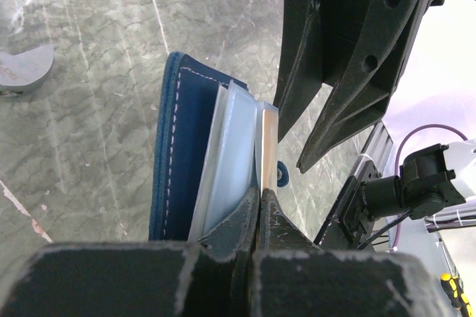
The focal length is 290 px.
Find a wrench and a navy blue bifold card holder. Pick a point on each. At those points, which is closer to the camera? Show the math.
Wrench: pixel (22, 69), depth: about 16.9 cm
Navy blue bifold card holder: pixel (193, 80), depth: about 10.7 cm
Comparison: 10.7 < 16.9
Closer to the camera: navy blue bifold card holder
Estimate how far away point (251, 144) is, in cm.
12.9
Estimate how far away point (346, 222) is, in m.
0.41
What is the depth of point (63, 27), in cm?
20.9
